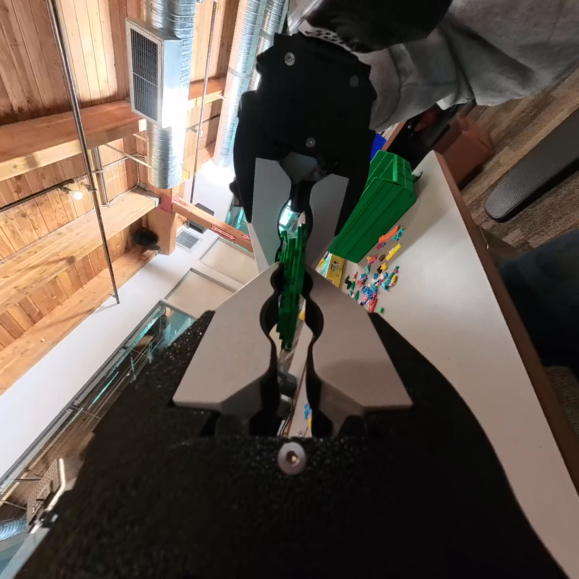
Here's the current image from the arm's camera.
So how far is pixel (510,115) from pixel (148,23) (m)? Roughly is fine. 2.88 m
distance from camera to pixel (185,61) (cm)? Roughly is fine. Estimated at 231 cm.
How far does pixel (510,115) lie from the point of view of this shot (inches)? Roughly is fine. It's roughly 64 in from the lens.
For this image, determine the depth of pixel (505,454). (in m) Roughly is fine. Close to 0.21 m.
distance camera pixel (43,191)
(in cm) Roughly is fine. Depth: 254 cm.
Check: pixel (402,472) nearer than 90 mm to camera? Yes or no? Yes
